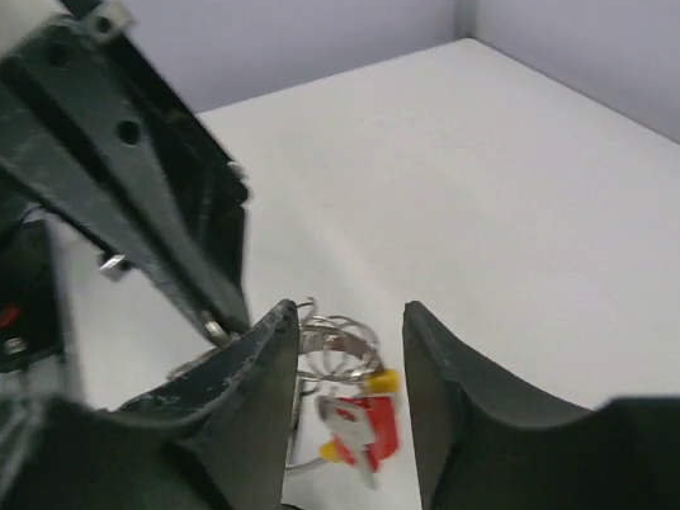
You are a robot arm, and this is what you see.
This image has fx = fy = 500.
camera to point (401, 138) distance pls
(Unit: cm) 64.3 cm
Point (481, 127) or point (499, 360): which one is farther away from the camera? point (481, 127)
depth from camera for point (421, 89)
(Unit: cm) 73.9 cm
